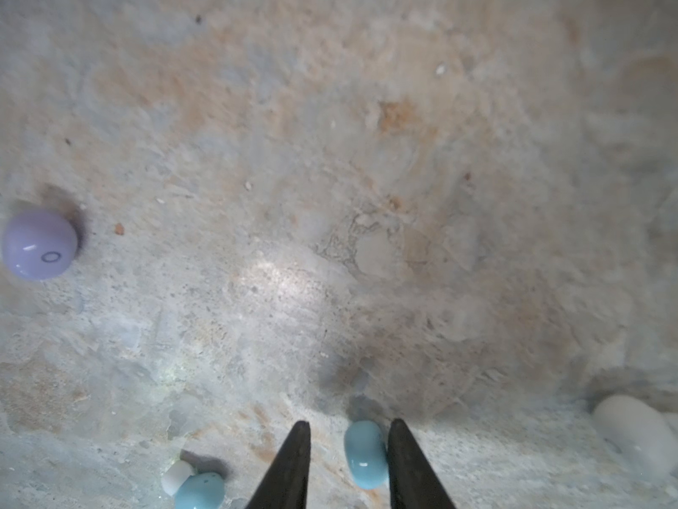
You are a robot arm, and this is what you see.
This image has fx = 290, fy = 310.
Please determine whether point (102, 487) is closer to the camera than the light blue earbud at (365, 454). (Y/N)

N.

From the camera, how far is point (21, 50)?

Its depth is about 7.9cm.

Quick one: depth of point (633, 305)?

Around 7.2cm.

Could you estimate how far point (332, 228) is from the camera?

Around 8.0cm.

please estimate depth for point (140, 90)

I'd say 7.7cm.

Quick one: depth of point (192, 245)?

8.9cm from the camera.

Estimate the real-world distance between point (332, 228) and point (524, 261).

Around 5.1cm.

